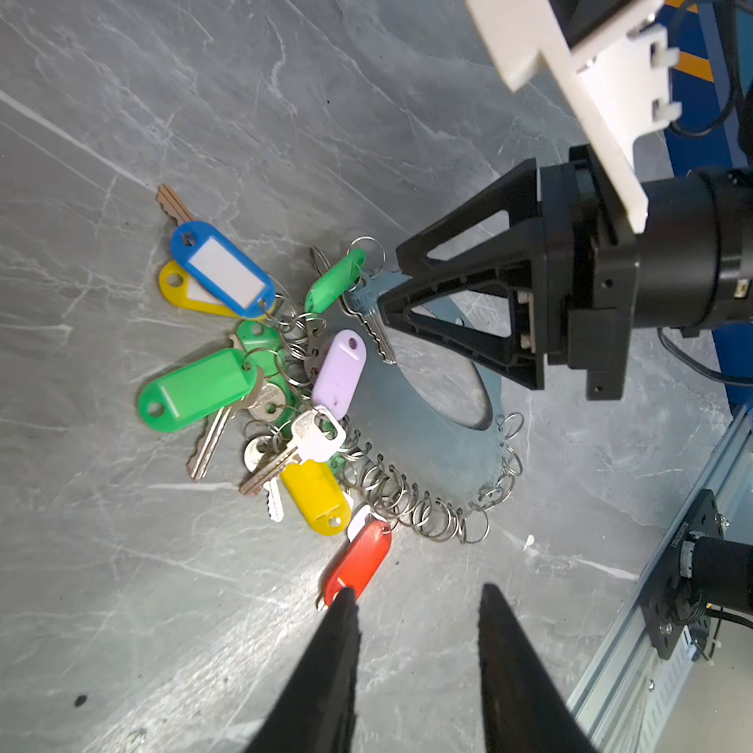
After mirroring the image left-to-right, would the keys near x=310, y=433 sit to the left or right of the green tag near x=194, y=389?
=> left
Reading the image from its right edge, does the green tag near x=194, y=389 come later than the keys near x=310, y=433?
=> yes
